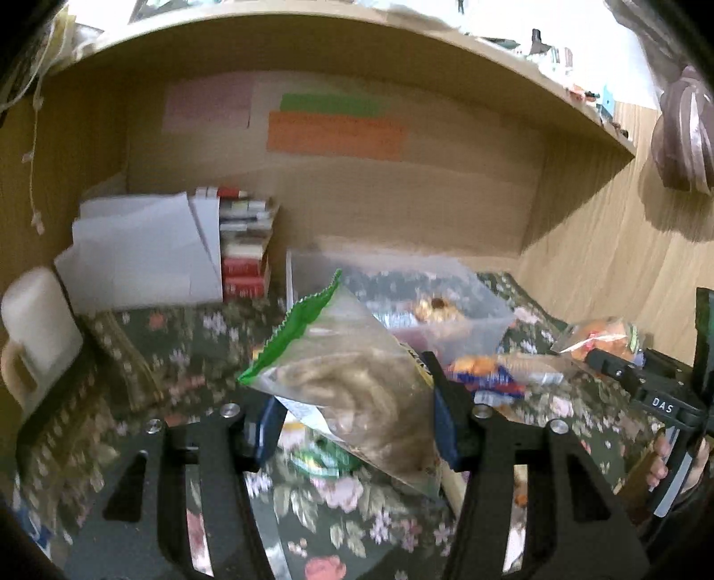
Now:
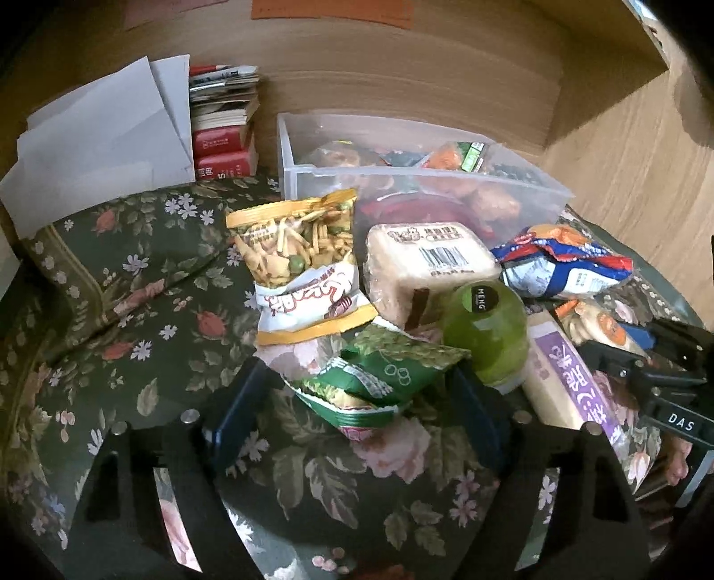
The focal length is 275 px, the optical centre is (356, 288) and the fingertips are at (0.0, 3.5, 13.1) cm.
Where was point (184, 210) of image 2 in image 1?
[217, 327]
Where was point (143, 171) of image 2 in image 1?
[182, 282]
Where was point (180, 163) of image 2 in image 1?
[212, 282]
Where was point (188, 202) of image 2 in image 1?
[220, 320]
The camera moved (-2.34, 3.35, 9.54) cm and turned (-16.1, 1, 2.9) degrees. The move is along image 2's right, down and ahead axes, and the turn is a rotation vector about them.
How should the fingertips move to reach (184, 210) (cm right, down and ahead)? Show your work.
Same point in image 1: (217, 327)
Lens distortion: too large to triangulate
Depth ≈ 17.8 cm
Right of the camera ≈ -13.4 cm
Down from the camera ≈ -6.1 cm
Offset = (right, down, depth) - fingertips = (-13.4, -6.1, 17.8) - (0.0, 3.5, 13.1) = (-13.4, -9.6, 4.7) cm
Between the fingers? no
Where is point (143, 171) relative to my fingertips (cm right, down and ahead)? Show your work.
Same point in image 1: (182, 282)
Lens distortion: too large to triangulate
Depth ≈ 18.0 cm
Right of the camera ≈ -19.9 cm
Down from the camera ≈ -11.0 cm
Offset = (right, down, depth) - fingertips = (-19.9, -11.0, 18.0) - (0.0, 3.5, 13.1) = (-19.9, -14.5, 4.9) cm
Between the fingers? no
